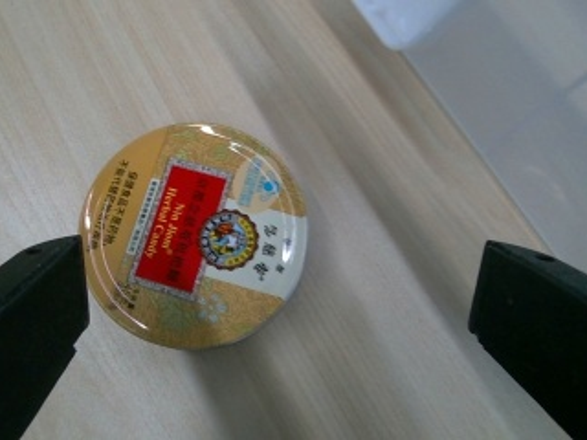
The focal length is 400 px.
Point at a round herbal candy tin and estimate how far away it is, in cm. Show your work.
Pixel: (193, 224)
Endpoints: (193, 125), (193, 349)
Size in the image = 349 - 125 = 224 px
True size ≈ 6.9 cm
Depth = focal length × true size / size in the image = 400 × 6.9 / 224 = 12.3 cm
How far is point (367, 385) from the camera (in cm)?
13.1
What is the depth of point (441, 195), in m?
0.144
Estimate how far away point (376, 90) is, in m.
0.154
